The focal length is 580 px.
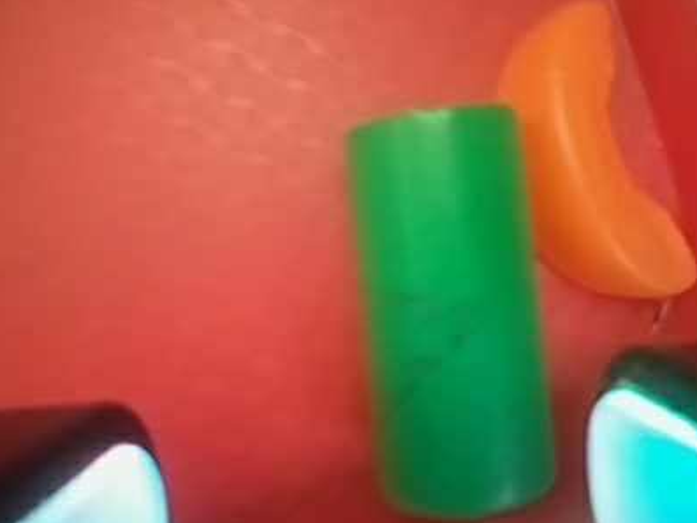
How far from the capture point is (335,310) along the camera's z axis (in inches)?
4.91

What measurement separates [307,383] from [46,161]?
0.072 meters

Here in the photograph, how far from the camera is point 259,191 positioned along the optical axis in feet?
0.410

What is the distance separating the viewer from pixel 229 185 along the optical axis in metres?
0.125

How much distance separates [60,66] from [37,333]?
0.186 feet

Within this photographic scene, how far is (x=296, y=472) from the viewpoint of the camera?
123mm

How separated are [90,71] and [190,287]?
0.051 metres

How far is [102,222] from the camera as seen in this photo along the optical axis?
12.3 cm

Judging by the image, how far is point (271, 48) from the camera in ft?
0.413

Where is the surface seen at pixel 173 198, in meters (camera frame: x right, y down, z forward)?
(-0.037, -0.013, 0.124)

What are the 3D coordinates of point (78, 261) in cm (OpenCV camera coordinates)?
(-5.6, 0.0, 12.2)

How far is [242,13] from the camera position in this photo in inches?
4.95

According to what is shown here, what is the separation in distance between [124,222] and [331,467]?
2.64 inches

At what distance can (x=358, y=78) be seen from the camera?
0.127m
